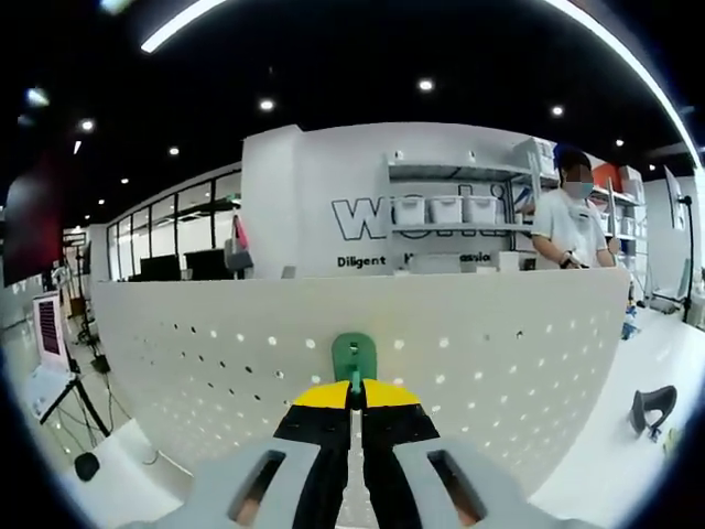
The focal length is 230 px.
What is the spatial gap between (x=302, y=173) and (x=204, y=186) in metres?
2.157

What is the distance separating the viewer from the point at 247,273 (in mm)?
2488

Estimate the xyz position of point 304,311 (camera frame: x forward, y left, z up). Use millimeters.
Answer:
(130, 30, -22)

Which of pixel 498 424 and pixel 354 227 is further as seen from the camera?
pixel 354 227

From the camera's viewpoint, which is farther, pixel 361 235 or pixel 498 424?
pixel 361 235

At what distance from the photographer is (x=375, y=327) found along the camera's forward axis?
0.412 ft

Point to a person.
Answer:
[574, 226]

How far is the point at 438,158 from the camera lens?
229.8 cm

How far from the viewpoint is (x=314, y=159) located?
247.8cm

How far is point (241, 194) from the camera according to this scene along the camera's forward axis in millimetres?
2396

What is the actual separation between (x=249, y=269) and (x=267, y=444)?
2663 millimetres

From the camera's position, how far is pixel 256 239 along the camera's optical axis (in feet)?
7.971

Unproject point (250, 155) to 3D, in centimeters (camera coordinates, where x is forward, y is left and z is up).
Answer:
(233.5, 126.4, 139.6)

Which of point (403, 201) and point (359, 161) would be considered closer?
point (403, 201)

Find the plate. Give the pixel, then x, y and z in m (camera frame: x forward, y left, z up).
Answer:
(220, 364), at (0.148, 0.104, -0.071)

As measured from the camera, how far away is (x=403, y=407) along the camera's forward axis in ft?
0.271

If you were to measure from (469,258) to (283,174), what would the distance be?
7.347 feet

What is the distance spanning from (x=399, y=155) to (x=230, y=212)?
2.713 m

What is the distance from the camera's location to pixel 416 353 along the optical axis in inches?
4.91
